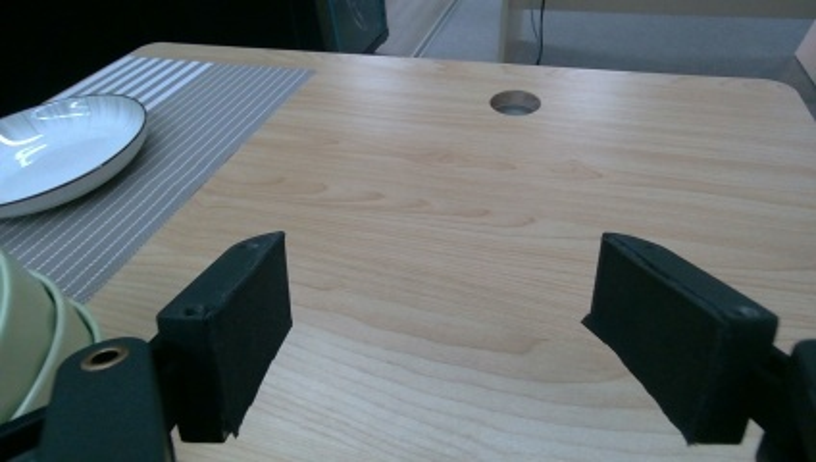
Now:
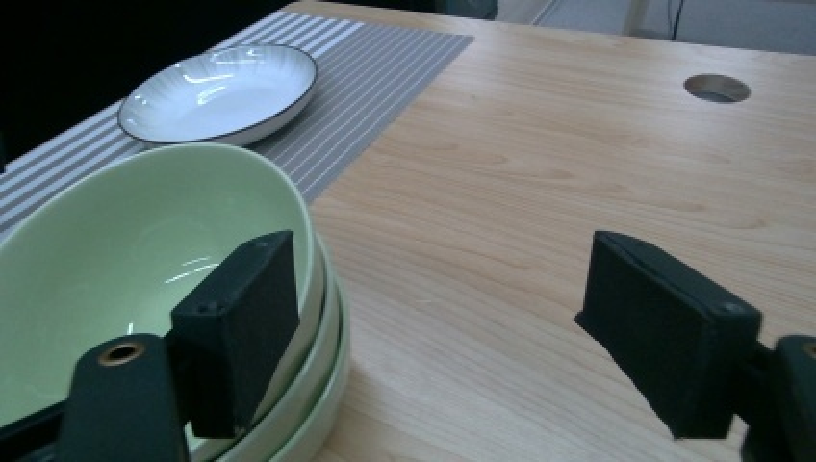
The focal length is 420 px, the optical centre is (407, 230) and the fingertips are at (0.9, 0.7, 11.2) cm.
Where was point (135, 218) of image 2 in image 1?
out of view
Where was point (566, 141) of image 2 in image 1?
[383, 163]
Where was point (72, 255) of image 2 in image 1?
out of view
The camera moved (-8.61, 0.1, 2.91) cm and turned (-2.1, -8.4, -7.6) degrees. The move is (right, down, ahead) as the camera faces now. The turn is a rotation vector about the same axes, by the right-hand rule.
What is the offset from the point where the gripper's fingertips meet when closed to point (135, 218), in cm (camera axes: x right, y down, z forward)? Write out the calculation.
Match in image 1: out of view, so can't triangulate
Depth by eye ≈ 17.1 cm
Right of the camera = (x - centre x) * depth / focal length = (135 - 407) * 17.1 / 420 = -11.1 cm
Down from the camera = (y - centre y) * depth / focal length = (218 - 230) * 17.1 / 420 = -0.5 cm
From the fingertips = (right, down, depth) - fingertips = (-11.1, -0.5, 17.1) - (0.9, 0.7, 11.2) = (-12.0, -1.2, 5.9) cm
Between the fingers? no
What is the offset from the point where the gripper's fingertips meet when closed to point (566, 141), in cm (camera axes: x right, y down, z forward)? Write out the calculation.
Match in image 1: (383, 163)
Lens distortion: small
Without the rotation = (383, 163) rotated by (2.1, 8.4, 7.6) degrees = (455, 148)
Disparity in x = 455 - 566 = -111 px
Pixels from centre = 455 - 407 = 48 px
Depth = (focal length * move right - pixels from centre * move ahead) / disparity = (420 * (-8.61) - 48 * 2.91) / (-111) = (-3616.2 - 139.68) / (-111) = -3755.88 / (-111) = 33.8 cm
Right of the camera ≈ 13.0 cm
Down from the camera ≈ -7.2 cm
From the fingertips = (right, down, depth) - fingertips = (13.0, -7.2, 33.8) - (0.9, 0.7, 11.2) = (12.1, -7.9, 22.6) cm
Between the fingers? no
